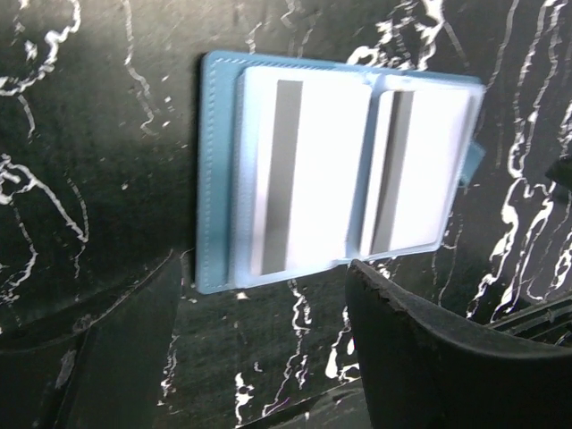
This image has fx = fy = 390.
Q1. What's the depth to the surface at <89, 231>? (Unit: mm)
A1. 149mm.

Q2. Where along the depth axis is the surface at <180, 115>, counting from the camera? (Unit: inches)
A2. 5.9in.

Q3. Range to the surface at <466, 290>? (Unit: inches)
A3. 11.8in.

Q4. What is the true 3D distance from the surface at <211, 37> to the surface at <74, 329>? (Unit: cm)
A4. 11.4cm.

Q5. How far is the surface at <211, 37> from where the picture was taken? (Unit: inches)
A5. 5.7in.

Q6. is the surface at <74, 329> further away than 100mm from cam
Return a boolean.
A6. False

